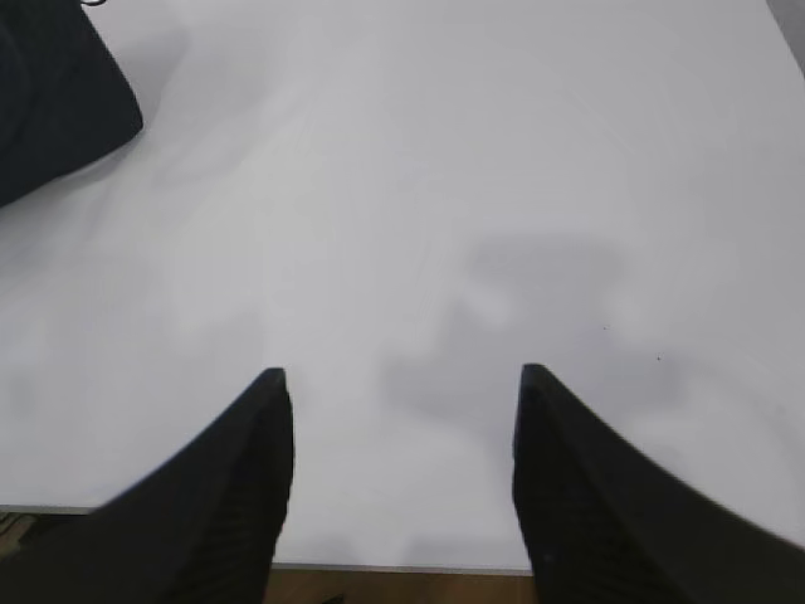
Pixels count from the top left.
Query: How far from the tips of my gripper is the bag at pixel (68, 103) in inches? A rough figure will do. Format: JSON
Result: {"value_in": 17}
